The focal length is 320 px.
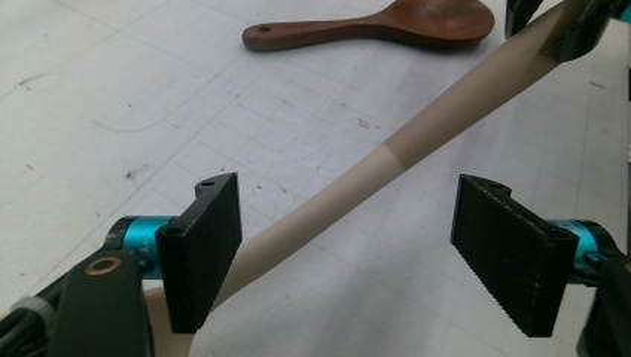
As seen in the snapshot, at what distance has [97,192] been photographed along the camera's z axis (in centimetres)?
17.7

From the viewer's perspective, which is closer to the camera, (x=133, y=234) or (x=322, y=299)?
(x=133, y=234)

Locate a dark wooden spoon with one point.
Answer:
[371, 29]

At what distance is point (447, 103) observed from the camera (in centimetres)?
13.5

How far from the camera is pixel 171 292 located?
71 millimetres

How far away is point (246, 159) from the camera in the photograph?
0.195 metres

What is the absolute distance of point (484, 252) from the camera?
89 millimetres

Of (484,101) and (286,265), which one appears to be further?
(286,265)

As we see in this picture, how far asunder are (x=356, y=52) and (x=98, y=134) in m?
0.193

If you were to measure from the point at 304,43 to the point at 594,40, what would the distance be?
0.604 feet

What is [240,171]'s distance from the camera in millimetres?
190

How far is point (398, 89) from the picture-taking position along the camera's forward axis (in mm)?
238

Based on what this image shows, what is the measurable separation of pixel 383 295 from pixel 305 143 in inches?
3.95

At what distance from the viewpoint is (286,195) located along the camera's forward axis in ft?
0.599

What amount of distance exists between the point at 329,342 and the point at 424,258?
64 millimetres

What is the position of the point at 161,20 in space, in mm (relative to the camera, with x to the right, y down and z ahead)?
(-129, -133, 269)

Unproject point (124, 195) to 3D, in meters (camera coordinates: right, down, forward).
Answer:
(-0.105, 0.009, 0.176)

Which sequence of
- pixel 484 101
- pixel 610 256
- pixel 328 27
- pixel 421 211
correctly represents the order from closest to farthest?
pixel 610 256 → pixel 484 101 → pixel 421 211 → pixel 328 27
